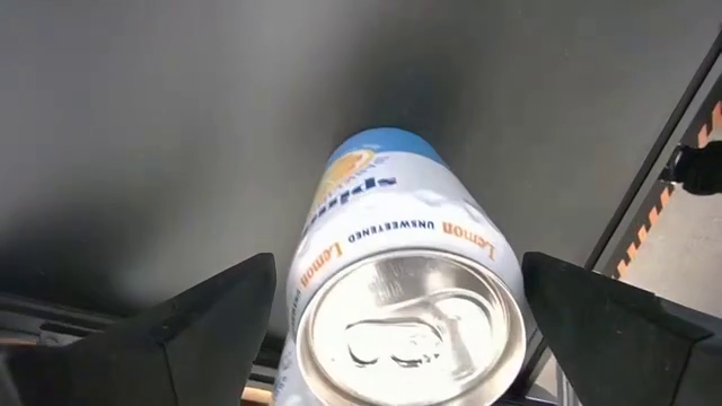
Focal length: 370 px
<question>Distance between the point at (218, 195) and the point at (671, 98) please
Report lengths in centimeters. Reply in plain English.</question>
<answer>Just about 24.1 cm.</answer>
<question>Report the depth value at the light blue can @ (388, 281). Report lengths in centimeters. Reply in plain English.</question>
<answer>The depth is 8.7 cm.</answer>
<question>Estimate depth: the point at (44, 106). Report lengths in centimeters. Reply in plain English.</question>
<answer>Maybe 18.2 cm.</answer>
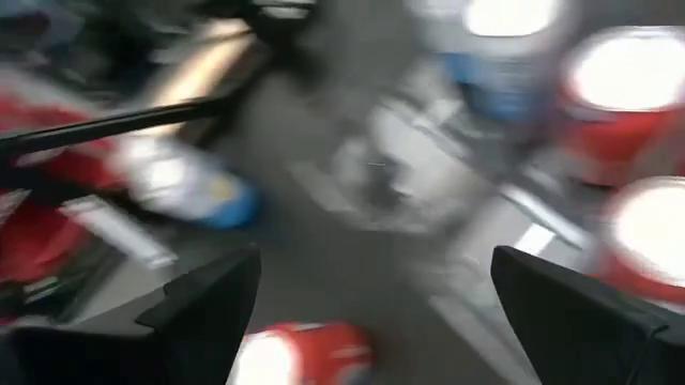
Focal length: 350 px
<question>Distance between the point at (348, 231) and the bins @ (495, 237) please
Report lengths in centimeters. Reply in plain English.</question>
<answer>Just about 15.5 cm.</answer>
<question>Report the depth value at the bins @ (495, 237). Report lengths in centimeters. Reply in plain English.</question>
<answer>The depth is 32.3 cm.</answer>
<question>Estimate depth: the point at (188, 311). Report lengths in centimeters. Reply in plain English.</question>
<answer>Maybe 6.6 cm.</answer>
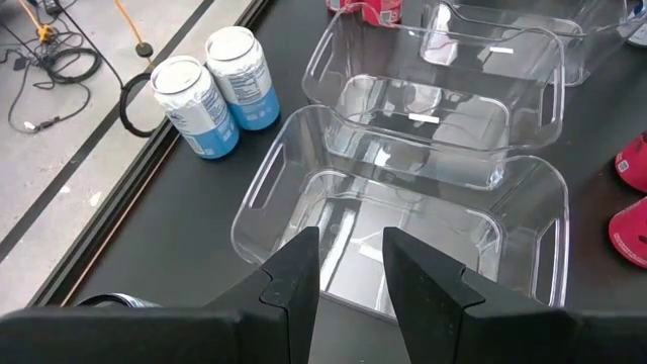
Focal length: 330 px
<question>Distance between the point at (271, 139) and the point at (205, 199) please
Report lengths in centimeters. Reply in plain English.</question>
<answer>Just about 11.8 cm.</answer>
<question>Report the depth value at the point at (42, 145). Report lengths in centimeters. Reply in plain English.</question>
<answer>The depth is 159.4 cm.</answer>
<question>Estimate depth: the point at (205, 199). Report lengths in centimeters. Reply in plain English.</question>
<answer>Maybe 41.3 cm.</answer>
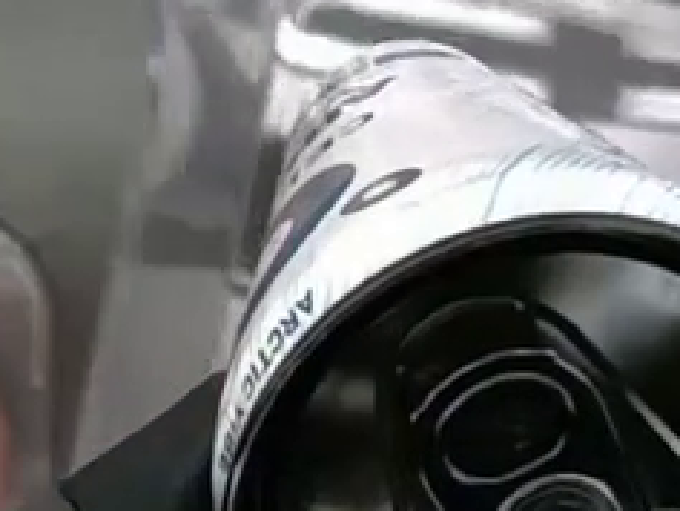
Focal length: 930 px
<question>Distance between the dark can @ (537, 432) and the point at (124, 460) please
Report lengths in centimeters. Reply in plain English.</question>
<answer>Just about 3.5 cm.</answer>
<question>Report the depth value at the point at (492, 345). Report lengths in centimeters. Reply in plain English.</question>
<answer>The depth is 7.3 cm.</answer>
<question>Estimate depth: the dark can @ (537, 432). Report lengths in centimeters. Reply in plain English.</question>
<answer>Maybe 7.3 cm.</answer>
